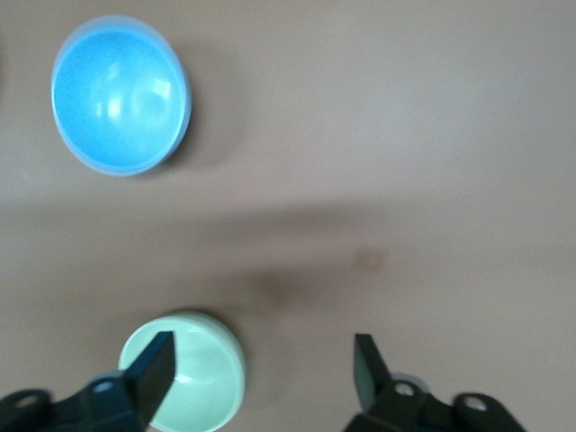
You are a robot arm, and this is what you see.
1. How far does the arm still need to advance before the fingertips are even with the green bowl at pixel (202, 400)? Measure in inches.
Looks like 7.7 in.
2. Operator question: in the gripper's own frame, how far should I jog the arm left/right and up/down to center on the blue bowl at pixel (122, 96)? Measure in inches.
To line the gripper up with the blue bowl at pixel (122, 96) in its own frame, it should move 6.2 in to the left and 6.3 in up.
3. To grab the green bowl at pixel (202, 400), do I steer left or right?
Left.
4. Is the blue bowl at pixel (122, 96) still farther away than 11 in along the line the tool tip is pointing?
No
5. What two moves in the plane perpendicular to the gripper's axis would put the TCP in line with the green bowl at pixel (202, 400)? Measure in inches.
You'd move 3.2 in to the left and 6.4 in down.
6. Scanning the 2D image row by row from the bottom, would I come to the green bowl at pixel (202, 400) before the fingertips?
Yes.
